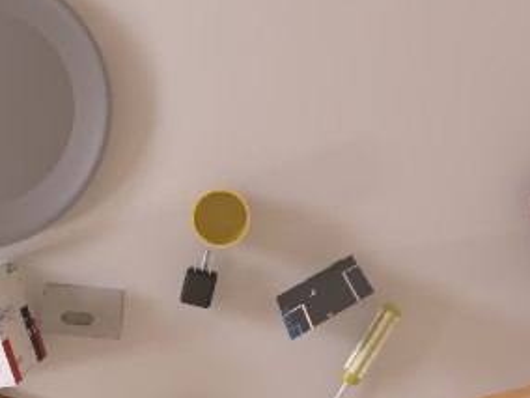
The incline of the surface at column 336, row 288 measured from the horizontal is 73°.
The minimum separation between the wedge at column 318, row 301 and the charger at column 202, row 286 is 5.5 cm.
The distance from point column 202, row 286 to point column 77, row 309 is 11.4 cm.
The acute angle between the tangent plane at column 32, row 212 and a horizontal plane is 22°.
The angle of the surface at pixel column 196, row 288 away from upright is 89°.
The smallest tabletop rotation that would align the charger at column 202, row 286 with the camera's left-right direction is 77°.
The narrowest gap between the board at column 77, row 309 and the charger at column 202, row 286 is 5.1 cm.
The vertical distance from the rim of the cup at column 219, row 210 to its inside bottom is 3.5 cm.
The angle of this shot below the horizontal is 86°.
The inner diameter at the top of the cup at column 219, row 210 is 4.6 cm.
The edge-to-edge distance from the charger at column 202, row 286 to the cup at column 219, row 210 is 1.0 cm.
